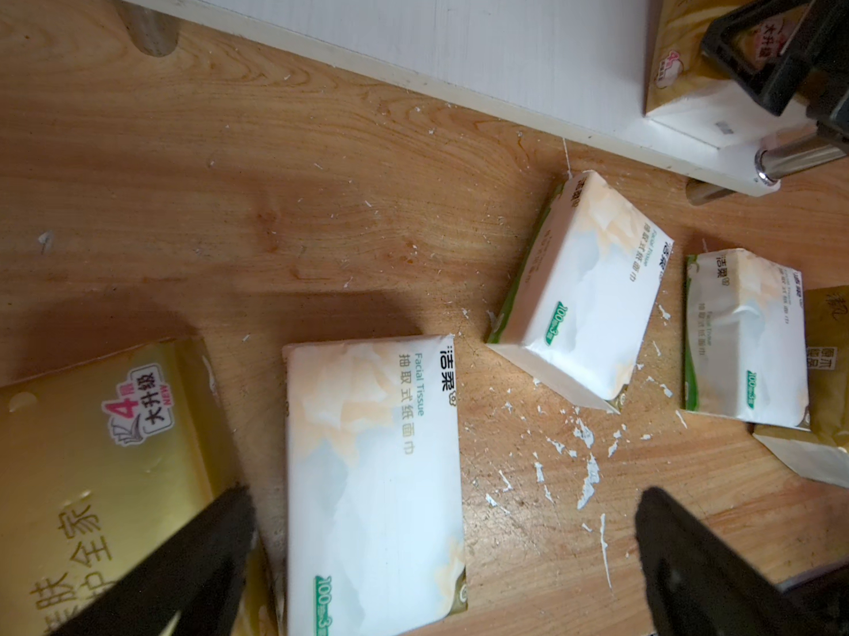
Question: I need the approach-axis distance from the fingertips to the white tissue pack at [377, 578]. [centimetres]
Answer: Around 4.2 centimetres

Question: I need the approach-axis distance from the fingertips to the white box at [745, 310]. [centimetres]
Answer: Around 20.7 centimetres

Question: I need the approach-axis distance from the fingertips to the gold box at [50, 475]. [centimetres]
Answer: Around 2.7 centimetres

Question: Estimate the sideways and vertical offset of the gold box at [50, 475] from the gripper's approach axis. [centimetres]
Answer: Left: 13.1 centimetres, down: 2.4 centimetres

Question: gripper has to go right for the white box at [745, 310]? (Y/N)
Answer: Y

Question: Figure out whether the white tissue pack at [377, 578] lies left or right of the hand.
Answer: Left

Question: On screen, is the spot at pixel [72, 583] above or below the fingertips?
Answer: Below

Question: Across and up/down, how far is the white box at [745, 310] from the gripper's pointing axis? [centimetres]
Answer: Right: 24.7 centimetres, down: 6.8 centimetres

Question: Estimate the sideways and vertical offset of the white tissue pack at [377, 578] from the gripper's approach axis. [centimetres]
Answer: Left: 2.9 centimetres, down: 10.9 centimetres

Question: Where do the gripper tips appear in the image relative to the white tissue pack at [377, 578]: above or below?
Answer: Above

